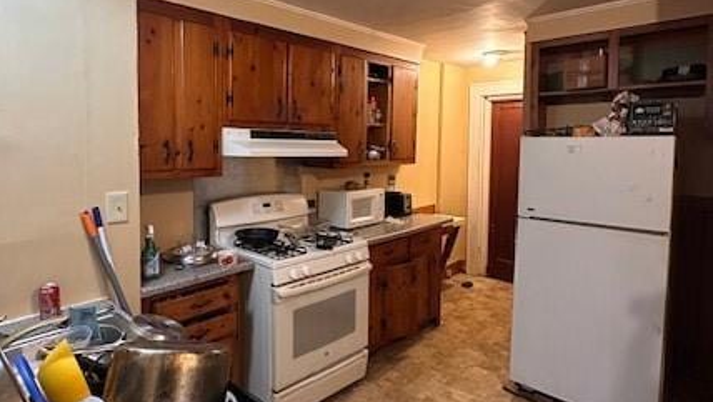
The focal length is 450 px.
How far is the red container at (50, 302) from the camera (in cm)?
173.4
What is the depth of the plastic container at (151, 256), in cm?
219.1
